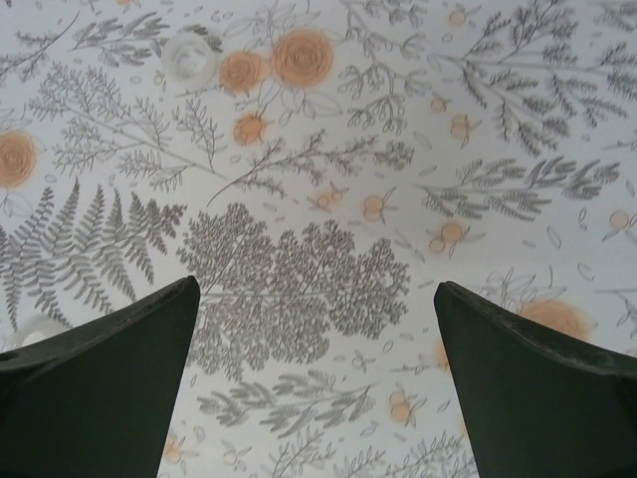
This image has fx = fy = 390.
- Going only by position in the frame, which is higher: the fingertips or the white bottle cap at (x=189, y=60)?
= the white bottle cap at (x=189, y=60)
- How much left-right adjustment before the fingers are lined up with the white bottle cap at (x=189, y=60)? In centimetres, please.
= left: 8.6
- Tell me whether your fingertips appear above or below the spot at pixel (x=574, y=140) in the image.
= below
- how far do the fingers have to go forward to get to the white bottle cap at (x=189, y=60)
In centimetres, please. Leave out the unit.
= 17.4
